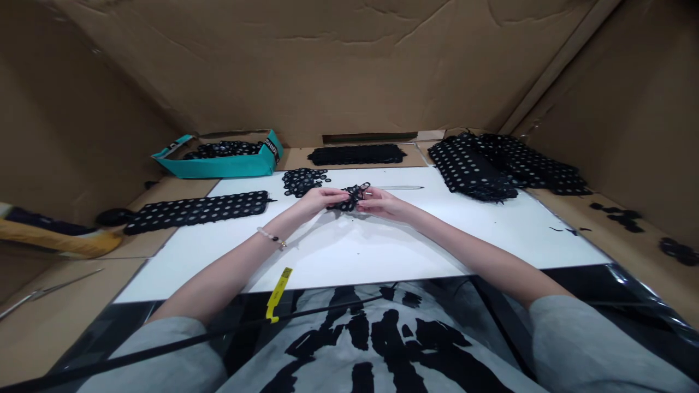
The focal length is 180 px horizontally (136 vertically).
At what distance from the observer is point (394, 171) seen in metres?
0.56

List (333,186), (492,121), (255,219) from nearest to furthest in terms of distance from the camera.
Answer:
(255,219), (333,186), (492,121)

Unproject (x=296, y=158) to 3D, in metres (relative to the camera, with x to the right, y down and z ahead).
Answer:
(-0.206, -0.165, 0.614)

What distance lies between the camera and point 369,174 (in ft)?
1.79

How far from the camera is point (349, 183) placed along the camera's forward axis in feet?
1.67

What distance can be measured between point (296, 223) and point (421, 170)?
433 mm

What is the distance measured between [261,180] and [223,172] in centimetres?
10.3

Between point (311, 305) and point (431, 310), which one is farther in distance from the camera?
point (311, 305)

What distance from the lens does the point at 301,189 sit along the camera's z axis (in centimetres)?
46.8

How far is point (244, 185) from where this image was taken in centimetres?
51.3

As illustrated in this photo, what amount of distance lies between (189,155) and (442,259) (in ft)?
2.58

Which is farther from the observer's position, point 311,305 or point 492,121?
point 492,121

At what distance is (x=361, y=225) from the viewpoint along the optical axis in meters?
0.39

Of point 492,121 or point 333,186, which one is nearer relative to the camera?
point 333,186

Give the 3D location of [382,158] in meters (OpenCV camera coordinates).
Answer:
(0.087, -0.154, 0.575)

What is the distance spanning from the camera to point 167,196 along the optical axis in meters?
0.46

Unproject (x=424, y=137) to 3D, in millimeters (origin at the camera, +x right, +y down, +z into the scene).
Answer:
(280, -310, 720)

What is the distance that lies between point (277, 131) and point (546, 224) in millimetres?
824

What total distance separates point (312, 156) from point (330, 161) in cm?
6.9

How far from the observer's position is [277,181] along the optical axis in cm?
52.2

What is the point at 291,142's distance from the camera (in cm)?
64.8

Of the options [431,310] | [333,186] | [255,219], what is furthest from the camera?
[333,186]

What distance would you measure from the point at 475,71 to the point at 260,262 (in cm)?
80.7
